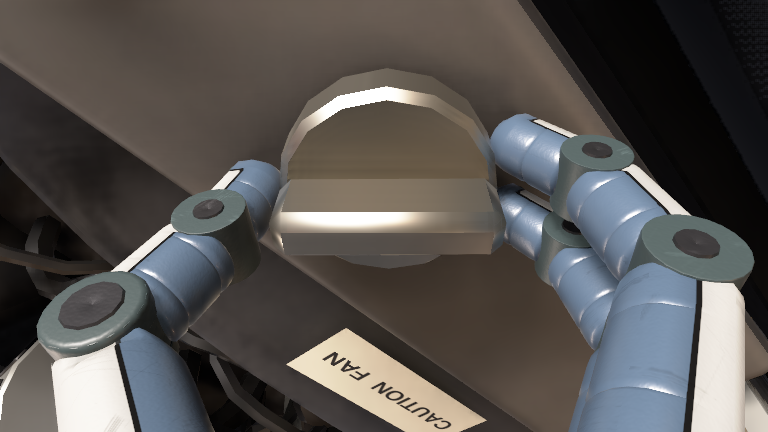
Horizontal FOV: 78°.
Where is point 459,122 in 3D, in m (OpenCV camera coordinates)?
(0.016, -0.020, 0.099)

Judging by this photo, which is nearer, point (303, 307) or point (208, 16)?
point (208, 16)

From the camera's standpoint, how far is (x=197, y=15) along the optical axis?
0.100m

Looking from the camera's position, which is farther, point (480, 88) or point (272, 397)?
point (272, 397)

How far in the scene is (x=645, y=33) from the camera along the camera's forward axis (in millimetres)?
159

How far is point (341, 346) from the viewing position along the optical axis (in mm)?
183

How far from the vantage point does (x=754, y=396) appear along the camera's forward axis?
0.198m

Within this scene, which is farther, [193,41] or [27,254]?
[27,254]

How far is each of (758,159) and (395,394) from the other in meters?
0.157

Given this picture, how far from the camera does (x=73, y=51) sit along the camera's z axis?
105 millimetres

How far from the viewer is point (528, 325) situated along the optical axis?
0.162 meters

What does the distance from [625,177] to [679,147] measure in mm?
128

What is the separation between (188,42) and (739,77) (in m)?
0.133

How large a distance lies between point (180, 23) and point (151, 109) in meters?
0.024

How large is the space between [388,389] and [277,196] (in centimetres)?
12.3

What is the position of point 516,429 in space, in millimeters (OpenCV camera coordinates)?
(62, 100, 220)

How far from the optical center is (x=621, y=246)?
7.7cm

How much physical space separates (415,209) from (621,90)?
130mm

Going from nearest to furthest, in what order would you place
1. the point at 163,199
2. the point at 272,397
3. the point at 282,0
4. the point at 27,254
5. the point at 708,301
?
the point at 708,301
the point at 282,0
the point at 163,199
the point at 27,254
the point at 272,397

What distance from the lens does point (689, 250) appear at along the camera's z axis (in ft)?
0.223

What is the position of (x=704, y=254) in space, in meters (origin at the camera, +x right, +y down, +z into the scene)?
(0.046, 0.005, 0.067)

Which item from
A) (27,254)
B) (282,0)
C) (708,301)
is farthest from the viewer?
(27,254)

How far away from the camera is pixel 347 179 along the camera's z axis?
4.16 inches
